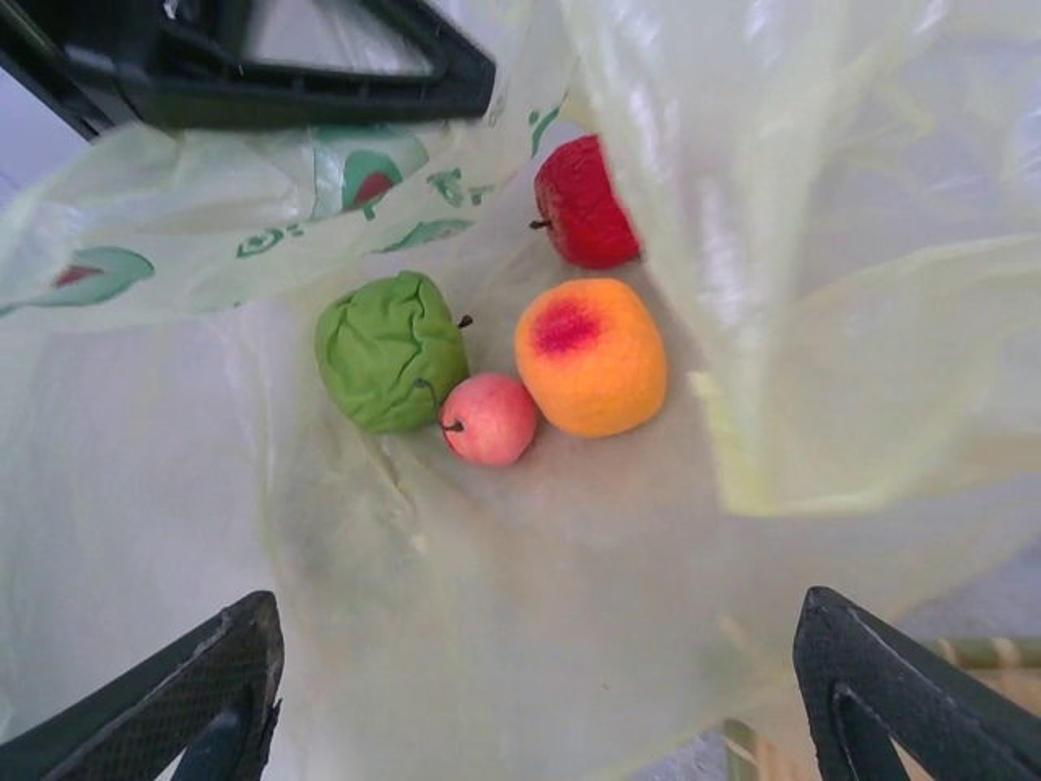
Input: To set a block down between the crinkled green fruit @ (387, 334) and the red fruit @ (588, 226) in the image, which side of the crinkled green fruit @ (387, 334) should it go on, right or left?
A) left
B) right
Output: B) right
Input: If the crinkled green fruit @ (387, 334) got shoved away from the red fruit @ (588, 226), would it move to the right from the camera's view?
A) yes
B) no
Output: B) no
